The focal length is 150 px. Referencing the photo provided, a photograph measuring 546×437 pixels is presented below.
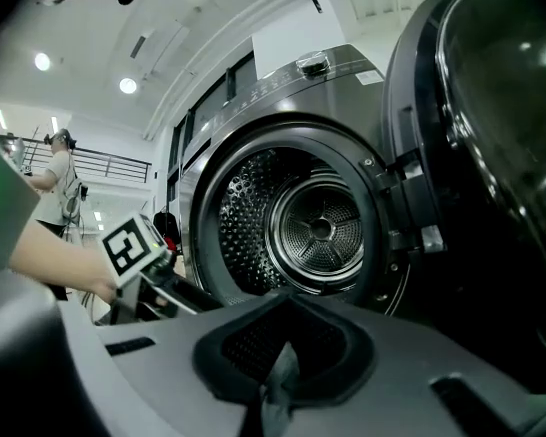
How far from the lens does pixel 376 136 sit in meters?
0.160

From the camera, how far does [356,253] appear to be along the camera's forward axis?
1.885 feet

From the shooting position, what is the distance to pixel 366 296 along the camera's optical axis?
0.561ft

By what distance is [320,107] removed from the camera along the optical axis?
0.663 ft

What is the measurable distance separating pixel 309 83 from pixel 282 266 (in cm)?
71.3

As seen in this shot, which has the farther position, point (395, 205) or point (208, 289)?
point (208, 289)

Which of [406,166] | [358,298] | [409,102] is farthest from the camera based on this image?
[358,298]

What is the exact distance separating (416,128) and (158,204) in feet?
15.300

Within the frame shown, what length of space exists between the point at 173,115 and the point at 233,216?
500.2 centimetres

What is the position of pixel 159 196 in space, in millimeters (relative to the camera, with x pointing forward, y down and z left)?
(3554, -582, 3035)

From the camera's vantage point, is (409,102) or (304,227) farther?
(304,227)

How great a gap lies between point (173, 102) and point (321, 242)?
5050 millimetres

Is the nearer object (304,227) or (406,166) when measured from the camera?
(406,166)

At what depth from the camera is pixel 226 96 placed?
268.6 centimetres

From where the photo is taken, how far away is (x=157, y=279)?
6.38 inches

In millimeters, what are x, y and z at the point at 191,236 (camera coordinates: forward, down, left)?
(396, 49, 227)

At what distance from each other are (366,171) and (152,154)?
6091mm

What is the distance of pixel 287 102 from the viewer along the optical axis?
233mm

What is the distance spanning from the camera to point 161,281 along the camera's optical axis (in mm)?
166

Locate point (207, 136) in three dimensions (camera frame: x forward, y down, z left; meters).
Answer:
(0.373, -0.224, 0.183)

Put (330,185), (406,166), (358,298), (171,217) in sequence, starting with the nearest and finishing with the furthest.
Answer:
(406,166) < (358,298) < (330,185) < (171,217)

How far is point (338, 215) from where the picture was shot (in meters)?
0.634

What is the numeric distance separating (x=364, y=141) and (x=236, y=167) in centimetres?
26.4
